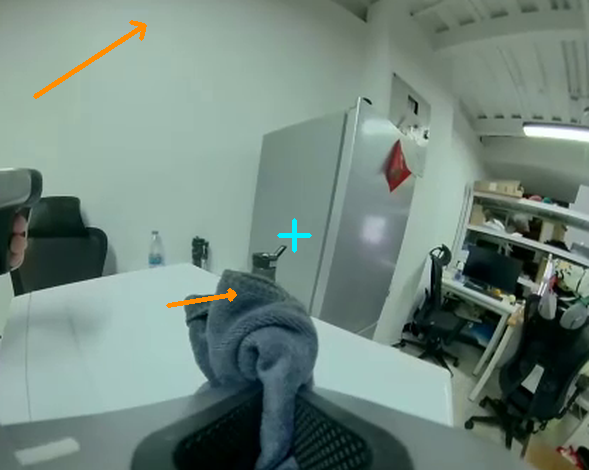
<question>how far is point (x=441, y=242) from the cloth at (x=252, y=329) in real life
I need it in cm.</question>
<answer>266.3 centimetres</answer>
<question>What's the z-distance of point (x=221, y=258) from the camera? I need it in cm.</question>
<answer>112.1 centimetres</answer>
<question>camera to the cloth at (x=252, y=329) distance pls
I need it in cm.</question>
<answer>9.4 centimetres</answer>
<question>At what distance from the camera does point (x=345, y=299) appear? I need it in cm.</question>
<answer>74.8 centimetres</answer>
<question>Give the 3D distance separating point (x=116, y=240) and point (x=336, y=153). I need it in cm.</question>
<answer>103.4 centimetres</answer>
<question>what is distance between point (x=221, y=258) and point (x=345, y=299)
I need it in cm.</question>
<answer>70.8 centimetres</answer>
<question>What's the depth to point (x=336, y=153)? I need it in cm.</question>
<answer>67.1 centimetres</answer>
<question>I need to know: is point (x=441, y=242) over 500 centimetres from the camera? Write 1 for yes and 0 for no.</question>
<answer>0</answer>
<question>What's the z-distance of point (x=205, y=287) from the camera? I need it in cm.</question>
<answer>29.5 centimetres</answer>
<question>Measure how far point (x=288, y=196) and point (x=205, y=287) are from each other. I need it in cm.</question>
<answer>61.3 centimetres</answer>
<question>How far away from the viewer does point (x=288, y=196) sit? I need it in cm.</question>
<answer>85.3 centimetres</answer>
